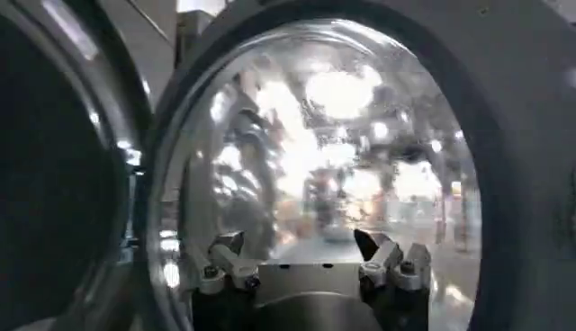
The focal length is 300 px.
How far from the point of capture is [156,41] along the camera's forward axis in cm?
47.2

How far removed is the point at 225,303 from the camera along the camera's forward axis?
12.0 centimetres

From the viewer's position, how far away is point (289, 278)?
0.132 meters

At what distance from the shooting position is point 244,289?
0.410 feet

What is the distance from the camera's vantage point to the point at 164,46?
1.611ft

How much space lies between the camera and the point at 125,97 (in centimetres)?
37.3

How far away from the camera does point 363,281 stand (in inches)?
5.10
